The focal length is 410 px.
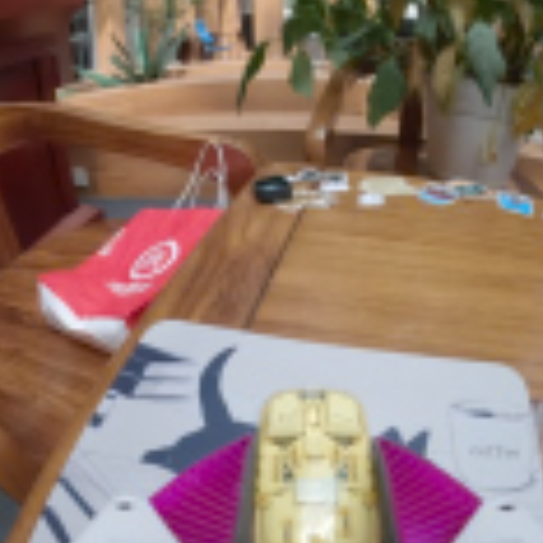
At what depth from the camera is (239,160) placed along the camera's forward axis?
661mm

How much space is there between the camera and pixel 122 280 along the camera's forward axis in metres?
0.587

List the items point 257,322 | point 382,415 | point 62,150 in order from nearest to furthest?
1. point 382,415
2. point 257,322
3. point 62,150

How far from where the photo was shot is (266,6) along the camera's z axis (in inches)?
151.59

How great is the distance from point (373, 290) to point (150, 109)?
6.993 feet

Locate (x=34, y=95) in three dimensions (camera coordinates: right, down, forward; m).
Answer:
(-0.888, -0.653, 1.197)

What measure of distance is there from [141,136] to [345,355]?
0.623 meters

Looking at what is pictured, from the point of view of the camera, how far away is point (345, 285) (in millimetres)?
326

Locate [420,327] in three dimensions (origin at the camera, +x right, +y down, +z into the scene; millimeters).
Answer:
(107, 40, 280)

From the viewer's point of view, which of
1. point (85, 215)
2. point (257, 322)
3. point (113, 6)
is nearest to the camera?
point (257, 322)

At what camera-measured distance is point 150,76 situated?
103.60 inches

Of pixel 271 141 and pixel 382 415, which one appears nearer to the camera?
pixel 382 415

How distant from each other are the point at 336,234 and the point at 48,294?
0.401 meters

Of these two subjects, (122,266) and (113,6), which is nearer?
(122,266)

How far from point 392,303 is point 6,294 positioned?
702mm

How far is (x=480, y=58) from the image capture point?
553 millimetres

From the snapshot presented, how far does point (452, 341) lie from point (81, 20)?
5729 millimetres

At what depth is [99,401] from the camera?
0.768 feet

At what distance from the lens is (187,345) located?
0.901ft

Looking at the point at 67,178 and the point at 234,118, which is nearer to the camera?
the point at 67,178

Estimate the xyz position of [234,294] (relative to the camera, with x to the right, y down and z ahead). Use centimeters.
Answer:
(-3.0, 1.8, 32.1)

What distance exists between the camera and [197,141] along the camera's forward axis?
683 millimetres

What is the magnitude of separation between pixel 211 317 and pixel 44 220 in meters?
1.437
